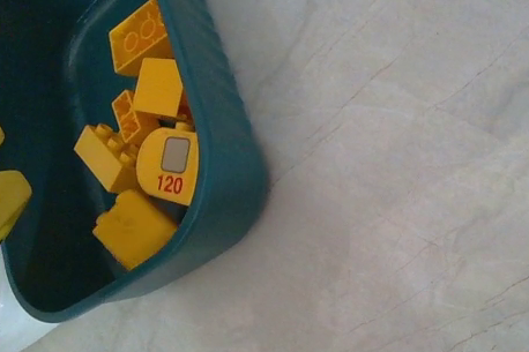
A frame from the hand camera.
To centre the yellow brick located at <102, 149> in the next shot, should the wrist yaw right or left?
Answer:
left
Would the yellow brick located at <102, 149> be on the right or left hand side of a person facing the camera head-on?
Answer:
right
